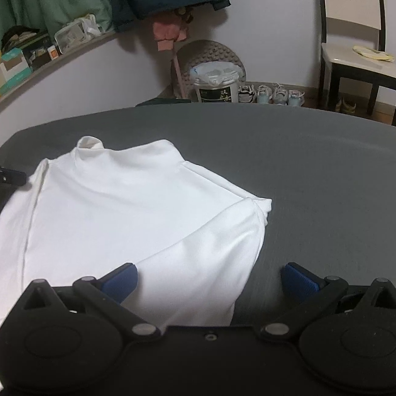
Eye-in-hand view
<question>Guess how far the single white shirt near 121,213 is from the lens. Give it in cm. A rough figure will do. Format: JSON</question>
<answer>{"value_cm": 20}</answer>
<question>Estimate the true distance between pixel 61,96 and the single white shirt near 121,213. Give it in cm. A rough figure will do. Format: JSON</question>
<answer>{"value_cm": 86}</answer>
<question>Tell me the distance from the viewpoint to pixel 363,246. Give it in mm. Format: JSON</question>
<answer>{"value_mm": 146}</answer>
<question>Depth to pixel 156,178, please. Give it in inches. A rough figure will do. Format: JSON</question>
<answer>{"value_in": 8}</answer>
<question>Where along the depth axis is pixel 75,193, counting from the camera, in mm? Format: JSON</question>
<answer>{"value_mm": 242}</answer>
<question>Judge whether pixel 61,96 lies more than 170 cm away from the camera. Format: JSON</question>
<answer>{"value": false}</answer>
